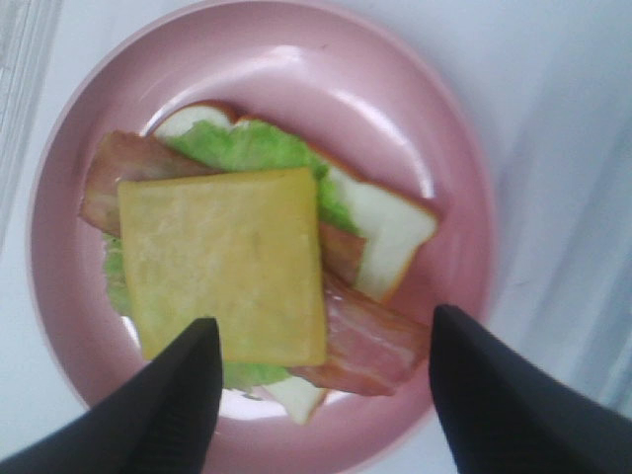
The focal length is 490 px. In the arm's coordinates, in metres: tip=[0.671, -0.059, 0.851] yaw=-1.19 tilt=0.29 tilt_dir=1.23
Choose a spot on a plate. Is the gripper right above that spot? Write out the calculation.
Plate: pixel (308, 66)
Where the gripper would land: (355, 262)
Gap right in the image ~ -0.026 m
Gap up in the image ~ 0.080 m
Image right, in the arm's axes = (cos(yaw), sin(yaw)) = (cos(-1.19), sin(-1.19)) = (0.372, -0.928)
Image up, in the arm's axes = (-sin(yaw), cos(yaw)) = (0.928, 0.372)
Move = gap right * image right + gap up * image up = -0.026 * (0.372, -0.928) + 0.080 * (0.928, 0.372) = (0.065, 0.054) m
New position = tip + move = (0.671, -0.059) + (0.065, 0.054) = (0.736, -0.005) m
Distance to move = sqrt(0.065**2 + 0.054**2) = 0.085 m
Lined up (within 0.02 m)? 0.085 >= 0.02, so no
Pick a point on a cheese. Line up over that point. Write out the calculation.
Cheese: pixel (220, 246)
Where the gripper would land: (355, 262)
Gap right in the image ~ -0.054 m
Gap up in the image ~ 0.005 m
Image right, in the arm's axes = (cos(yaw), sin(yaw)) = (cos(-1.19), sin(-1.19)) = (0.372, -0.928)
Image up, in the arm's axes = (-sin(yaw), cos(yaw)) = (0.928, 0.372)
Move = gap right * image right + gap up * image up = -0.054 * (0.372, -0.928) + 0.005 * (0.928, 0.372) = (-0.015, 0.052) m
New position = tip + move = (0.671, -0.059) + (-0.015, 0.052) = (0.656, -0.007) m
Distance to move = sqrt((-0.015)**2 + 0.052**2) = 0.054 m
Lined up before the move (within 0.02 m)? 0.054 >= 0.02, so no
